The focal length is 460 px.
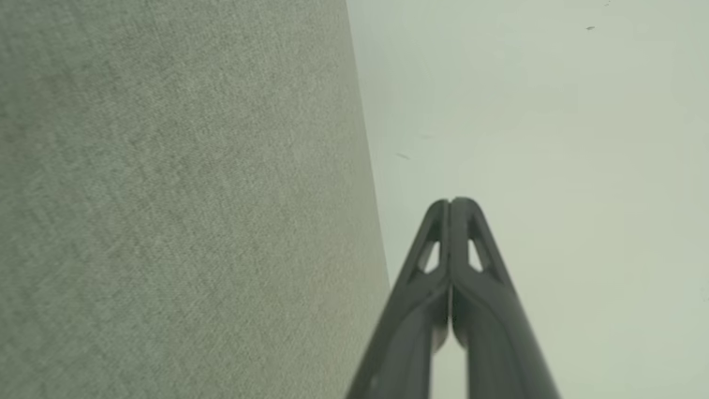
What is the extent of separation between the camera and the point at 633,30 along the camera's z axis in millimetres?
392

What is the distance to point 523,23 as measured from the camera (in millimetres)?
423

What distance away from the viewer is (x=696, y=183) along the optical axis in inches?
16.35

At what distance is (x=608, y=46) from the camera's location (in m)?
0.40

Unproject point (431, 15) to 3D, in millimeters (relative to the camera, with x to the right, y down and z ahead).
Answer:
(75, -182, 445)

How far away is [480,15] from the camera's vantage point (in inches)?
17.00

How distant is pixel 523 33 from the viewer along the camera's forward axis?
42.4 centimetres

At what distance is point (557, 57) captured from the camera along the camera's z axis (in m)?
0.42

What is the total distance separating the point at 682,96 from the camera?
39.1 centimetres

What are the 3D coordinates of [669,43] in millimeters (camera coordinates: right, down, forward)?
(295, -149, 384)

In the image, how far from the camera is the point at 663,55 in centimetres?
38.8
